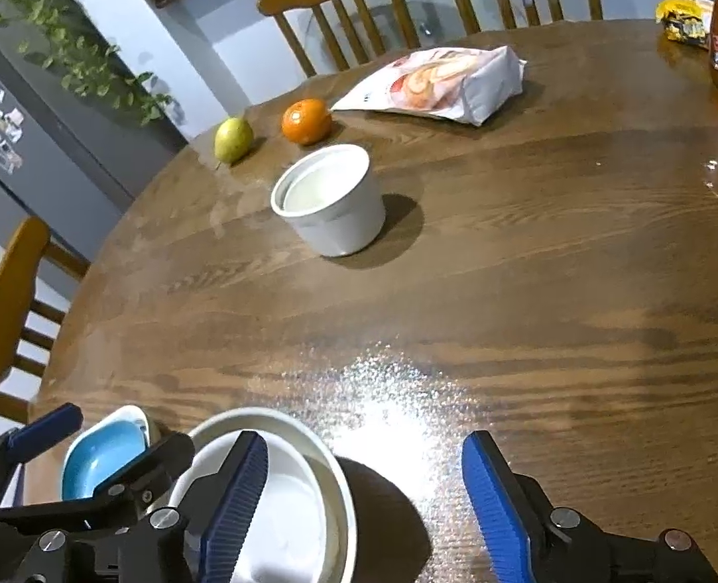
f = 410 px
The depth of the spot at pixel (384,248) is 13.0 in.
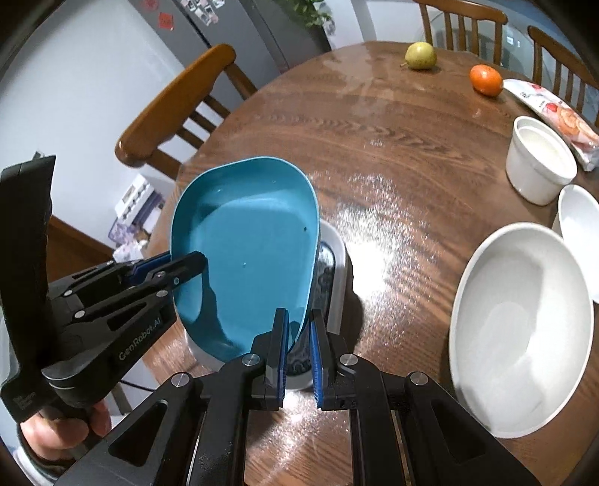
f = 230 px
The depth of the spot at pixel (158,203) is 53.6 in.
